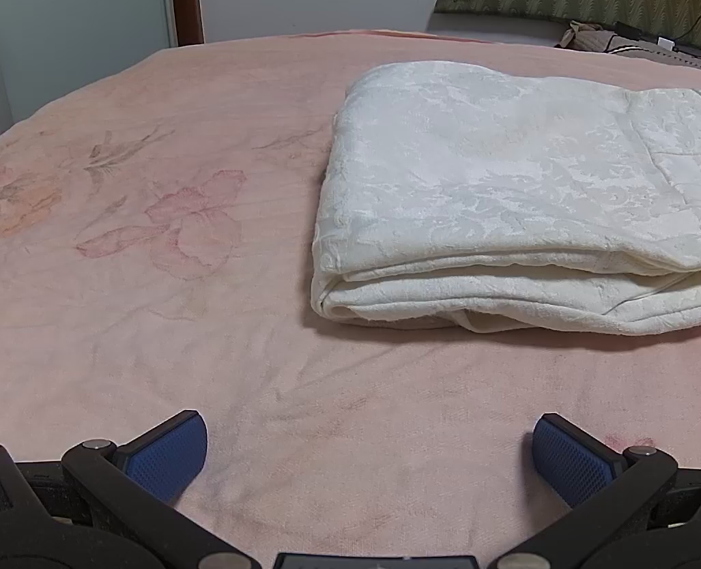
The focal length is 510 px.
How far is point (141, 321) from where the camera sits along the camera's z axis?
0.636 feet

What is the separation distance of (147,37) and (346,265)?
143.1 cm

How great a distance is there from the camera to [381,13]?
1.376 meters

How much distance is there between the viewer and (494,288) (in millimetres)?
165

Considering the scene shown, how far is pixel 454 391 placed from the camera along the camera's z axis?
161 mm

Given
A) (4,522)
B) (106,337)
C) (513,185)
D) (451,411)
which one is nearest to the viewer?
(4,522)

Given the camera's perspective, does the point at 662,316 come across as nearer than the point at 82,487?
No

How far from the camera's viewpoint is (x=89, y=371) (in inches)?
6.71

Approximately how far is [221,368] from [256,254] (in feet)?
0.230

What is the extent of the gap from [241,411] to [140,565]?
10.1cm

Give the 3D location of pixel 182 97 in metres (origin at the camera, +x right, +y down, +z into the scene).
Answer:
(-0.161, -0.178, 0.446)

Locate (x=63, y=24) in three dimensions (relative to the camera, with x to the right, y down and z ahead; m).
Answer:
(-0.648, -0.583, 0.905)

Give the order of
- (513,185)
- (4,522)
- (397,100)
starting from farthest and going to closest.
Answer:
1. (397,100)
2. (513,185)
3. (4,522)

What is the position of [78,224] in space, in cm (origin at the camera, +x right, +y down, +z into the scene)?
(-15.5, -3.5, 26.0)

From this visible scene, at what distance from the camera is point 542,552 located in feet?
0.199

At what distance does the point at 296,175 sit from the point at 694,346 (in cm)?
22.7

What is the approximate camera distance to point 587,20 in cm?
123.2

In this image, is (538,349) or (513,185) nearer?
(538,349)

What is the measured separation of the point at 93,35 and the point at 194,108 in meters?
0.909

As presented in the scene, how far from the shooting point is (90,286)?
0.213 metres

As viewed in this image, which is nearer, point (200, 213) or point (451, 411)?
point (451, 411)

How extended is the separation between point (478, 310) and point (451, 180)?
71mm

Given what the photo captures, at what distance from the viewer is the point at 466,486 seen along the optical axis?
0.133 meters
